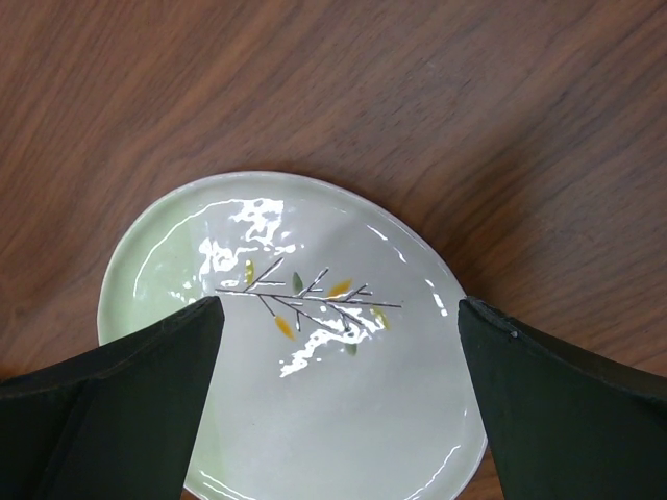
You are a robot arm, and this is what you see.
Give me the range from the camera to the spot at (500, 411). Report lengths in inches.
4

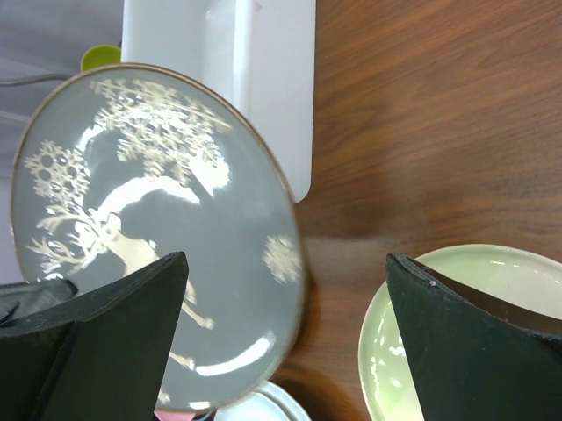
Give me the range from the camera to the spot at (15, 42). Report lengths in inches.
27

